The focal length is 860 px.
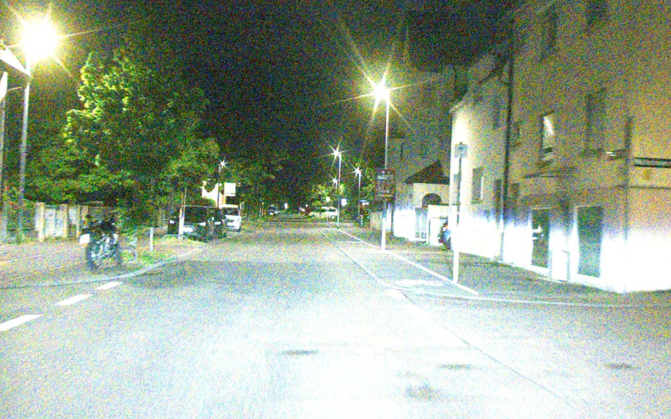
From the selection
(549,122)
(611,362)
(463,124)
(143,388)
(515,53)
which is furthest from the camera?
(463,124)

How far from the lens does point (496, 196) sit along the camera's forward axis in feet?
88.3

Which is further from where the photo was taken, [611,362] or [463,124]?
[463,124]

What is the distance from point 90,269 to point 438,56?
31.5m

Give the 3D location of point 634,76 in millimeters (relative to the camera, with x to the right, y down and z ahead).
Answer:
(5816, -2479, 16685)

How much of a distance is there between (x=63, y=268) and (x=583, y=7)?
519 inches

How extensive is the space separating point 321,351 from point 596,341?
347 cm

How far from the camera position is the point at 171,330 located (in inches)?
433

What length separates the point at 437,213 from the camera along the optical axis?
41.2m

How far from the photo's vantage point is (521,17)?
82.0 ft

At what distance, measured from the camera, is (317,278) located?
19.4m

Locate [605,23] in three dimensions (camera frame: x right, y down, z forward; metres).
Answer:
(5.72, -3.75, 18.15)

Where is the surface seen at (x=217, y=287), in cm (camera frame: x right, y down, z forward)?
(-231, 145, 1686)

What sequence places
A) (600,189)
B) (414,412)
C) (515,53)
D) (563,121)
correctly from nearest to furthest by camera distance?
(414,412), (600,189), (563,121), (515,53)

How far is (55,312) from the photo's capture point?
12.6 meters

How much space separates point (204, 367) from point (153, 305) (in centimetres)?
552

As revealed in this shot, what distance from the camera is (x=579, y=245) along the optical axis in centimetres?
1934

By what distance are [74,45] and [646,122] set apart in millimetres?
27886

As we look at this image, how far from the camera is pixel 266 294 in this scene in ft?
50.9

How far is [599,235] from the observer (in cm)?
1811

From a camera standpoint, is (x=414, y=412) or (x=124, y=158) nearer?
(x=414, y=412)

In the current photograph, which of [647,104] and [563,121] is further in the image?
[563,121]

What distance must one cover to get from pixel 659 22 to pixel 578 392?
1132 centimetres
